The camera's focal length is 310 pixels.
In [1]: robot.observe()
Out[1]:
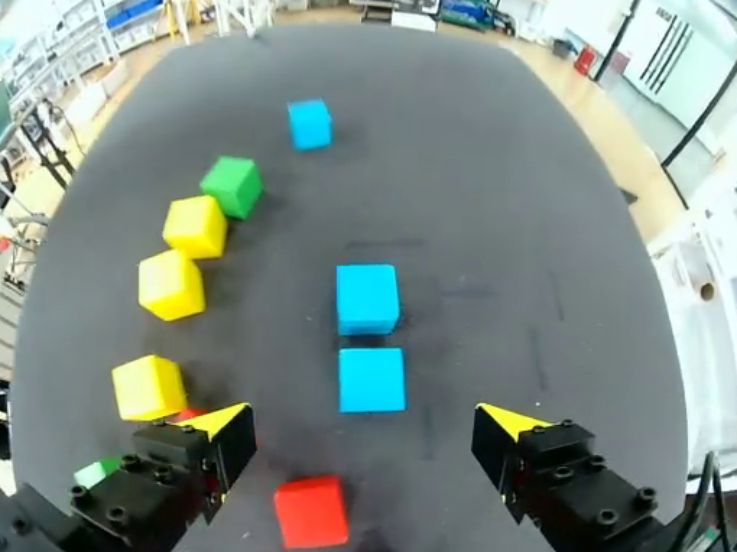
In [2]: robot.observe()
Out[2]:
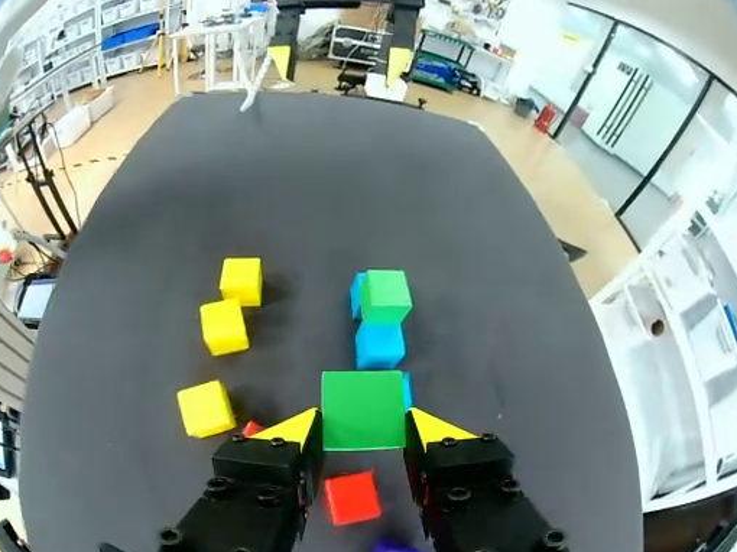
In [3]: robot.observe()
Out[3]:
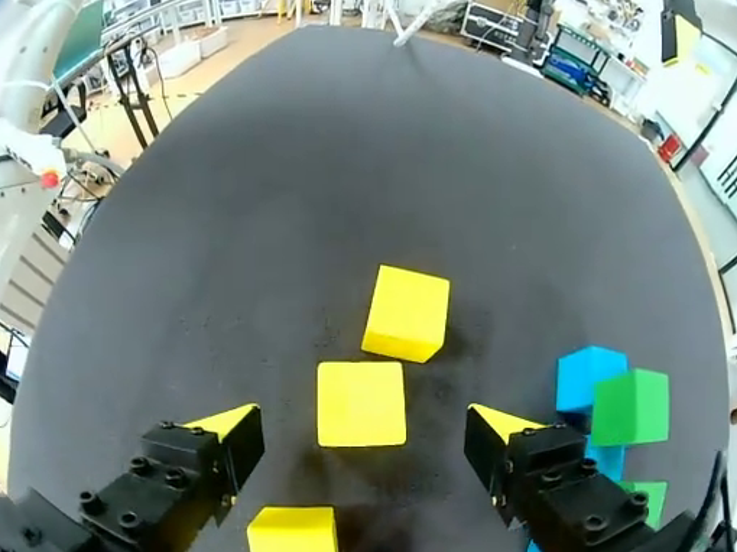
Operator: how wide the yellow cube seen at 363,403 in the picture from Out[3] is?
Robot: I'd put it at 3.0 cm.
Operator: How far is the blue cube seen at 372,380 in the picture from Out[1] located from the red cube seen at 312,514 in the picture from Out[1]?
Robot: Straight line: 7.1 cm.
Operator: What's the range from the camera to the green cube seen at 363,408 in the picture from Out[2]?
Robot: Somewhere near 10.9 cm.
